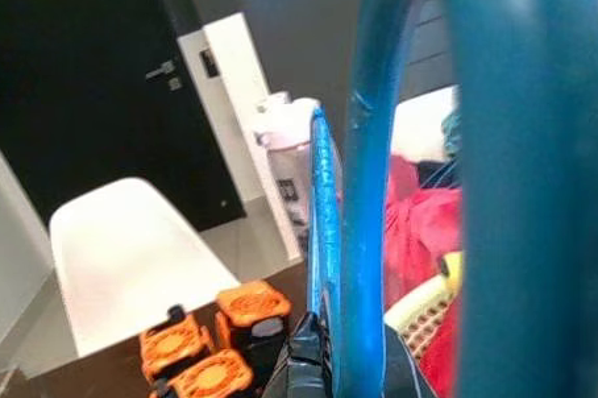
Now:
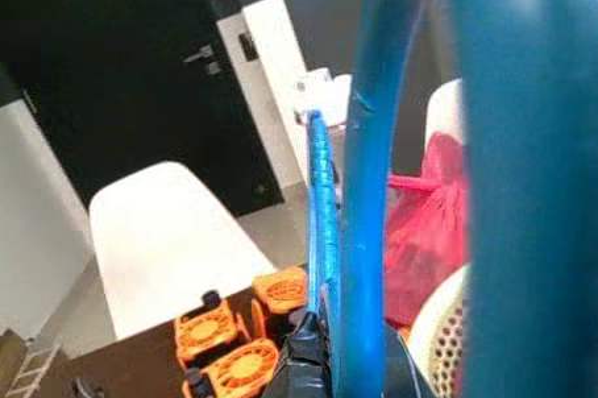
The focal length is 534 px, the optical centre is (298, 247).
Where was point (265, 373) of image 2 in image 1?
[230, 383]
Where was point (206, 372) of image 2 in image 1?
[172, 384]
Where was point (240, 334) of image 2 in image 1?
[205, 346]
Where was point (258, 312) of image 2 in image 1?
[222, 325]
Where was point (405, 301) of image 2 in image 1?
hidden
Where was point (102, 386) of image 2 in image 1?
out of view
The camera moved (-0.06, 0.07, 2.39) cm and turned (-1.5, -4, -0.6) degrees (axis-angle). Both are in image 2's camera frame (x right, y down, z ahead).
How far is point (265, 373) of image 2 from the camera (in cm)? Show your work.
In image 1: (230, 383)
Lens distortion: small
With the camera's turn undone = (230, 383) rotated by (1.5, 4, 0.6) degrees = (267, 367)
Shift in y = 367 - 373 = -6 px, too small to triangulate
Depth ≈ 40.7 cm
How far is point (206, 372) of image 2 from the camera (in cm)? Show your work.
In image 1: (172, 384)
Lens distortion: small
With the camera's turn undone = (172, 384) rotated by (1.5, 4, 0.6) degrees = (210, 366)
Shift in y = 366 - 372 = -6 px, too small to triangulate
Depth ≈ 43.7 cm
